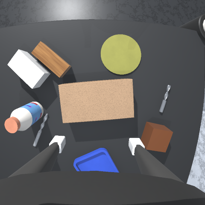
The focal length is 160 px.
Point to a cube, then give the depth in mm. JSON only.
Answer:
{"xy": [156, 137], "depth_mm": 369}

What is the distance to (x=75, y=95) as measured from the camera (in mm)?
342

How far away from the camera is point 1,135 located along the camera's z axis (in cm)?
40.8

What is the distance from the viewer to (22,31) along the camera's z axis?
362mm

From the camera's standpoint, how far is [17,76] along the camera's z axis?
0.383 metres

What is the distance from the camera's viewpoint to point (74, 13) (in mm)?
963

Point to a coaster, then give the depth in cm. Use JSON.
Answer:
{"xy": [121, 54], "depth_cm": 38.4}

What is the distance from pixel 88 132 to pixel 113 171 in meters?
0.142

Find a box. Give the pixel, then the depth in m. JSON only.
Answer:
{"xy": [97, 100], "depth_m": 0.346}

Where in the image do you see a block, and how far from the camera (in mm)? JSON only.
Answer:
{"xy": [51, 59], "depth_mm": 348}

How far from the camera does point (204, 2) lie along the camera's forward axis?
976 mm

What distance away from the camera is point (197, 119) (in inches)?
16.89

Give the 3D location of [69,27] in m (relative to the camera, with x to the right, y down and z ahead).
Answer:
(-0.082, -0.192, 0.369)

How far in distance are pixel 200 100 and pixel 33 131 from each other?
49.5 cm

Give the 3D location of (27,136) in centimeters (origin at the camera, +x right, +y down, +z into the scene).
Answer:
(-21.3, 9.6, 41.2)

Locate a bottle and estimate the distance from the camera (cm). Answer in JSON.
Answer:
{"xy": [24, 117], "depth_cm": 29.5}

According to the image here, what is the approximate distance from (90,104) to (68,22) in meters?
0.217

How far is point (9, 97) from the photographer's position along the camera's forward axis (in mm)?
391
